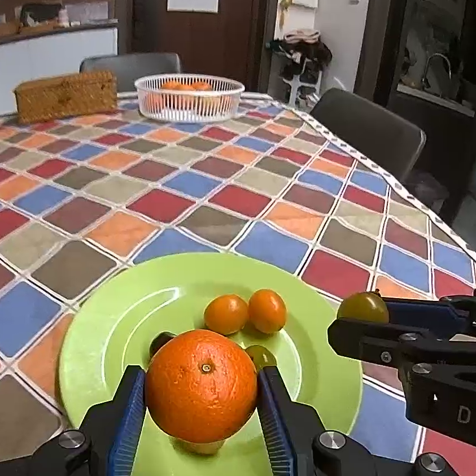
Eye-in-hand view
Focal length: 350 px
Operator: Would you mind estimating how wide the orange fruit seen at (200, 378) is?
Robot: Maybe 1.4 in.
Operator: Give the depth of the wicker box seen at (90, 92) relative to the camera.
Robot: Close to 27.6 in.
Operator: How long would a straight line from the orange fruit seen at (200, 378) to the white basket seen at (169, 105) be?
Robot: Roughly 29.3 in.
